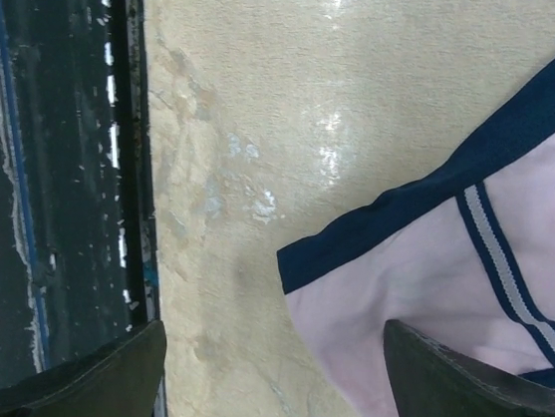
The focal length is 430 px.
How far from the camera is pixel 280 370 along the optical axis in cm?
17.7

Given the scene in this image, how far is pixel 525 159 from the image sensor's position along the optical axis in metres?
0.12

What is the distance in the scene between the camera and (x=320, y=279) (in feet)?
0.50

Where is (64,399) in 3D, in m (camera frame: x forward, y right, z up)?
(0.075, -0.038, -0.034)

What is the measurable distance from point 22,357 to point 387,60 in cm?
24.6

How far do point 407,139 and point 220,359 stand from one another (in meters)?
0.12

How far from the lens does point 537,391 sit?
7.8cm

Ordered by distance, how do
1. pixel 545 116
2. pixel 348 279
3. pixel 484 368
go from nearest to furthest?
pixel 484 368 < pixel 545 116 < pixel 348 279

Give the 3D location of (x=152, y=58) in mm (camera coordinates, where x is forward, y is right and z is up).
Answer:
(170, -48, 58)

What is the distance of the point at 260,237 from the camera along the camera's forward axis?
16.7cm

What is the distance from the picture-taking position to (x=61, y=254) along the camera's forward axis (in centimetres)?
21.1

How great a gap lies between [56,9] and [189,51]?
0.07 meters

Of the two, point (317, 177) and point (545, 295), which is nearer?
point (545, 295)

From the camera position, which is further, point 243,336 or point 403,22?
point 243,336

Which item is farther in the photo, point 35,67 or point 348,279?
point 35,67

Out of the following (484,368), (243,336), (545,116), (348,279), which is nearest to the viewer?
(484,368)

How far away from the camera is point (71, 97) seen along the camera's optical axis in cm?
18.6

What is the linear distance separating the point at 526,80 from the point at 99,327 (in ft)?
0.68

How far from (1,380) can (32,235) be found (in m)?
0.11

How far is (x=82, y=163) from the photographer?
0.19 m

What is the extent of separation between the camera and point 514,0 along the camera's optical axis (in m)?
0.12

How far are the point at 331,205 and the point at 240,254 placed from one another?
4.4 cm

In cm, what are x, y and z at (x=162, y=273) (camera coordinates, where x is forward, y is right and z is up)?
(19.3, -5.1, -2.9)
